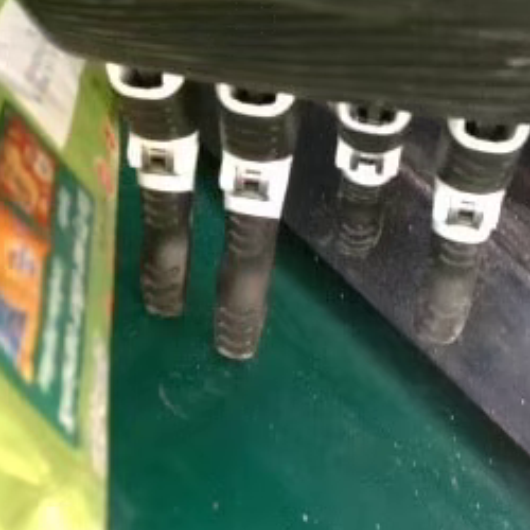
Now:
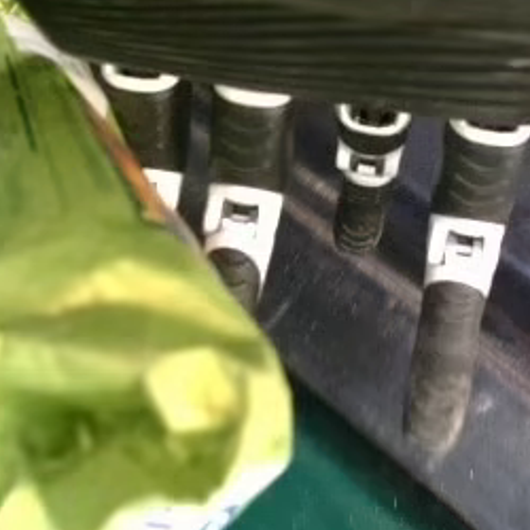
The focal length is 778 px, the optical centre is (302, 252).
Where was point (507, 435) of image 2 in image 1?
out of view
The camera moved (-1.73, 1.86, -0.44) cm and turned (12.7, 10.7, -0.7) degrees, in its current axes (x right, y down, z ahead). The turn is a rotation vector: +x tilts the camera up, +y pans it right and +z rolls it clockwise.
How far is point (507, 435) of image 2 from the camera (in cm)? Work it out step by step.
Same point in image 1: out of view, so can't triangulate
Depth ≈ 15.2 cm
